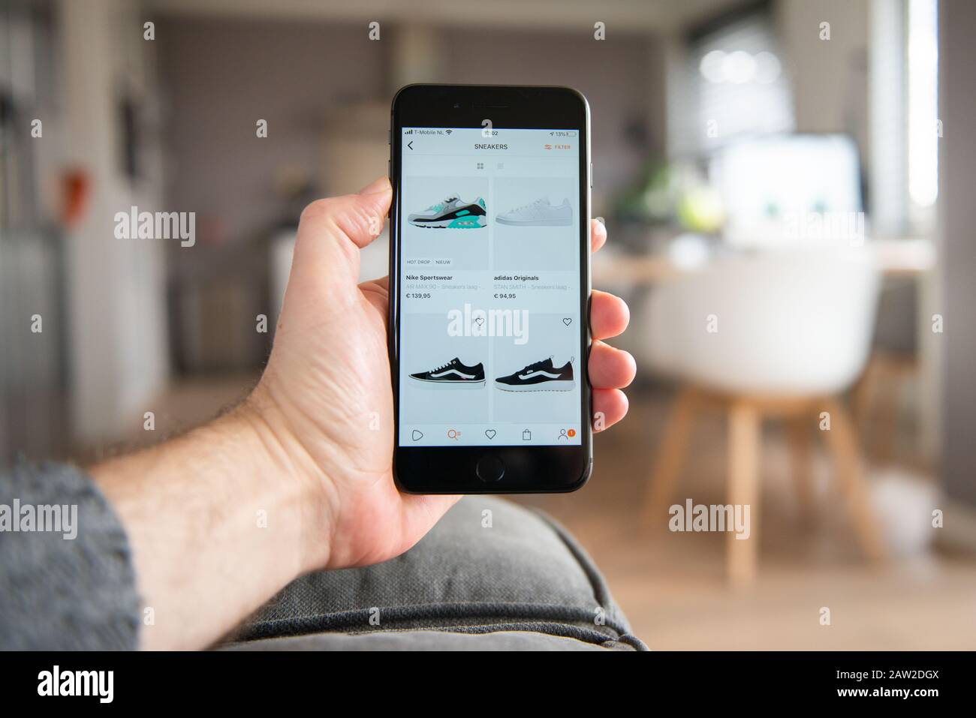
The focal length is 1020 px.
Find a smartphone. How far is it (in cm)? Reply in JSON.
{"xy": [489, 289], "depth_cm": 38.2}
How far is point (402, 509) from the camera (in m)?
0.374
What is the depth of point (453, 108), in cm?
39.1
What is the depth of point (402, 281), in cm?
38.5
